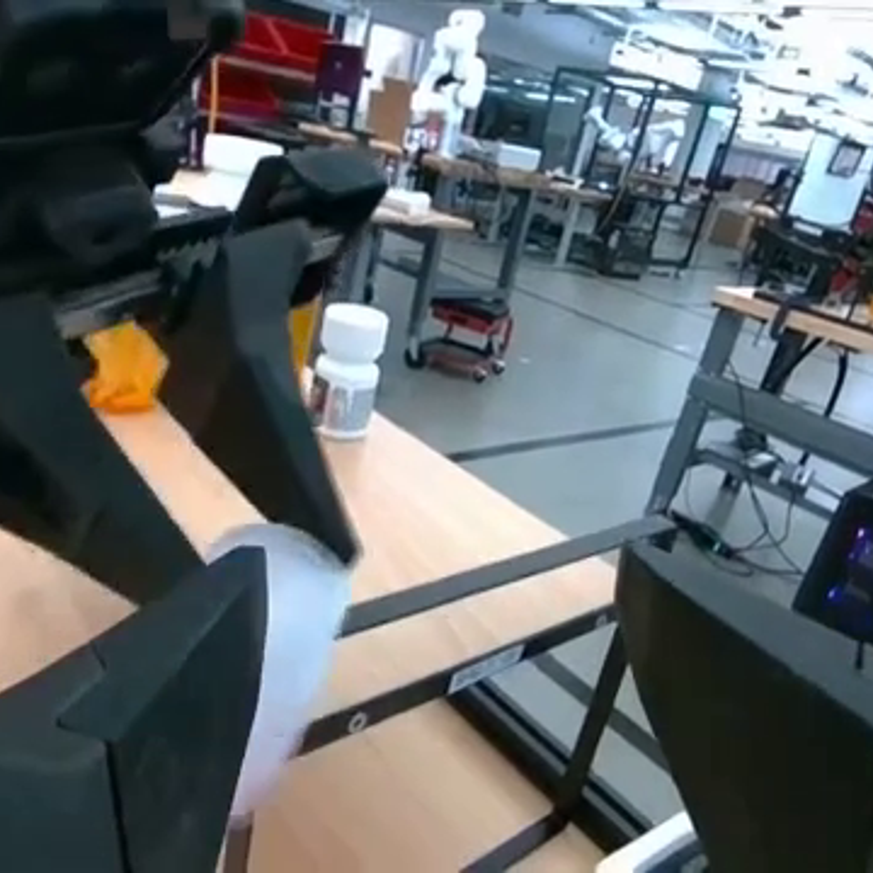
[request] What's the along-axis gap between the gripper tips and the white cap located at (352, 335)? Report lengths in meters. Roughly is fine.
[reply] 0.31 m
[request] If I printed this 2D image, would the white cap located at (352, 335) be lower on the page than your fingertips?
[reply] no
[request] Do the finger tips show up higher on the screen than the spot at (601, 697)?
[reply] yes
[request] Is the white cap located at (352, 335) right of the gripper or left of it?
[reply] left
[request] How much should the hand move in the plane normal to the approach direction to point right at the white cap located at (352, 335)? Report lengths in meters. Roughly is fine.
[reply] 0.02 m left, 0.04 m down
